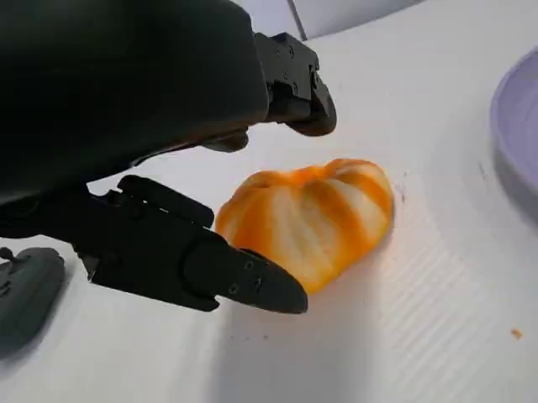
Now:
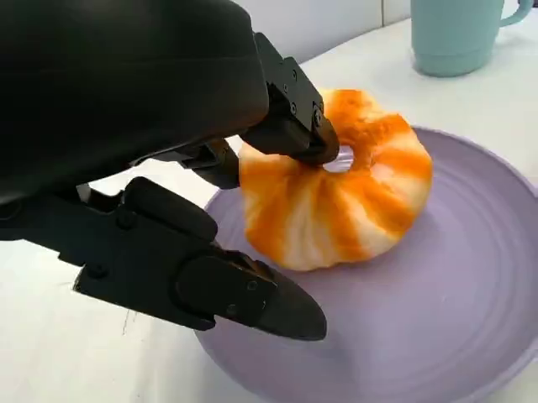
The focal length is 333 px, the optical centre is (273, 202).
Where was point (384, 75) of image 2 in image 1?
out of view
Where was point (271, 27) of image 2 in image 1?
out of view
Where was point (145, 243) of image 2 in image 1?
on the gripper
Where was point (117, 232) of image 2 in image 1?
on the gripper
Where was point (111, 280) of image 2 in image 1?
on the gripper
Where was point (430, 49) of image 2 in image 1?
out of view
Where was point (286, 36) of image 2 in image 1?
out of view
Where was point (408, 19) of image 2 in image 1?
out of view
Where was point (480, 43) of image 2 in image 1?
out of view
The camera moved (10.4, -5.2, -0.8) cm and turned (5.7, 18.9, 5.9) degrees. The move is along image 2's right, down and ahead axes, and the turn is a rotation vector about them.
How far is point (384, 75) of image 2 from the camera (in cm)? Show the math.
Match in image 1: out of view, so can't triangulate
Depth by eye ≈ 36.5 cm
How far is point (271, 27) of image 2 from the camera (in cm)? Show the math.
Match in image 1: out of view, so can't triangulate
Depth by eye ≈ 43.2 cm
